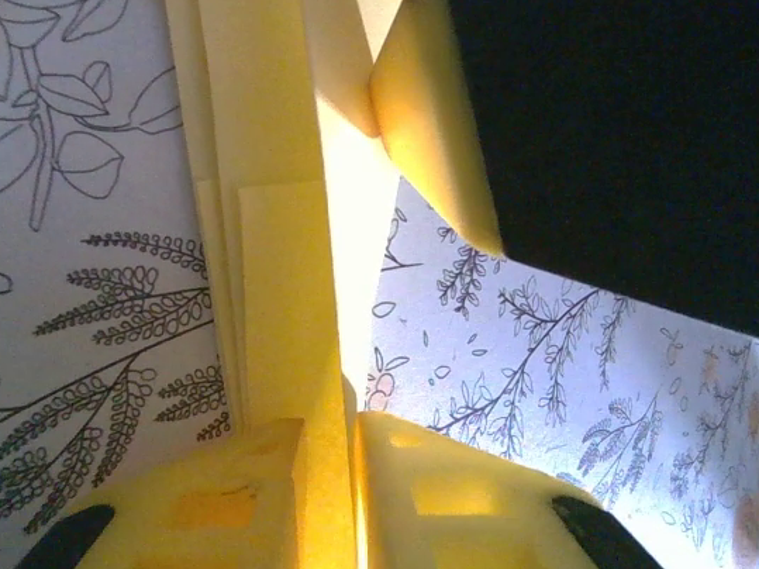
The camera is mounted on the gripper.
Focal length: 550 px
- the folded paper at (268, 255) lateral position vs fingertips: left by 1 centimeter
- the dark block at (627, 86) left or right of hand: right
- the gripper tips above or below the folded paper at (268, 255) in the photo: below
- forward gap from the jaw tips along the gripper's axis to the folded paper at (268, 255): 1 centimeter
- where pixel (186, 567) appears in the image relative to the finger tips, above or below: below
